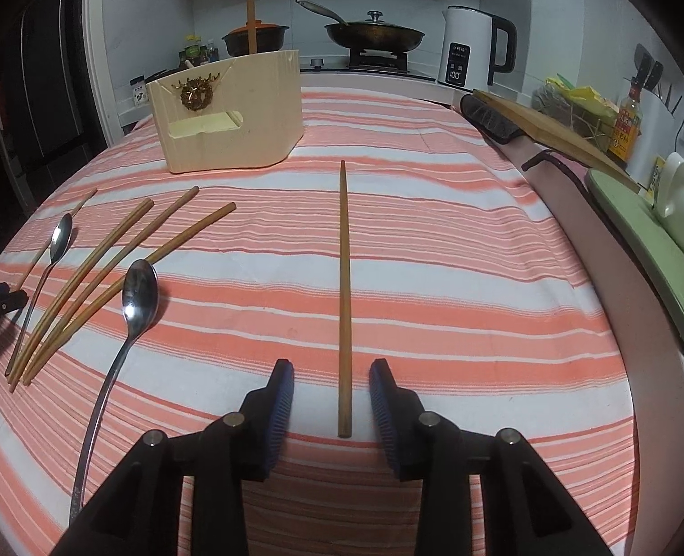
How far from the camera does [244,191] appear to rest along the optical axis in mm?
231

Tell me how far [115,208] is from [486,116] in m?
0.54

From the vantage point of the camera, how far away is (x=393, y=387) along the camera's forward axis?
94mm

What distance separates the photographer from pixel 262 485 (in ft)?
0.28

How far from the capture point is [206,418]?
10.3cm

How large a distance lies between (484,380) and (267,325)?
0.12 m

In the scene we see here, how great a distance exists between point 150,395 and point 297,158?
0.26 meters

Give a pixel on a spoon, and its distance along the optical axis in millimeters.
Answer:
(132,315), 126 millimeters

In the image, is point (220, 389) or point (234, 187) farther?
point (234, 187)

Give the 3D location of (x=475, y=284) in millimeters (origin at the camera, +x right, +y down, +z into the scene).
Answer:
(84, 3, 160)

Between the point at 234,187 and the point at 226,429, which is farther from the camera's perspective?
the point at 234,187

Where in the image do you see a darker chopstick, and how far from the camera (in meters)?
(344,297), 0.153 meters

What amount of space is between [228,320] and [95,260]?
0.527 ft

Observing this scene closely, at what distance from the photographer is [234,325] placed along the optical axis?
139mm

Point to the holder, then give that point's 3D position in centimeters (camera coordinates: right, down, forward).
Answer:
(231, 113), at (-10.6, -16.5, 22.3)

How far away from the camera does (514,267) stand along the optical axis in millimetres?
170

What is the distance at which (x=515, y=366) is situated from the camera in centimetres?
12.1

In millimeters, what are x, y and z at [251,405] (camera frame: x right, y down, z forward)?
(-29, 41, 79)

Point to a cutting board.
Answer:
(551, 126)

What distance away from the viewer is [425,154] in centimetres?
28.9

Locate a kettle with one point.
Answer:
(472, 45)

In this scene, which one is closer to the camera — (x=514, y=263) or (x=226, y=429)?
(x=226, y=429)
